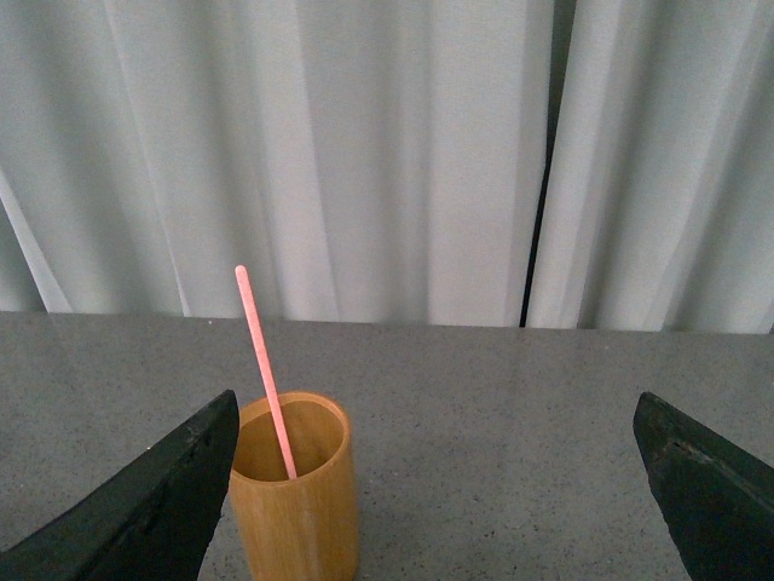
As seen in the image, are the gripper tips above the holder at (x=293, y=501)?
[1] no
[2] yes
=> 2
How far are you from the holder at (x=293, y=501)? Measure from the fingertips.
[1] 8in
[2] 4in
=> 1
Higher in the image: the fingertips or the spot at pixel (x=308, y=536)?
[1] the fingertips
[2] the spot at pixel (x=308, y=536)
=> 1
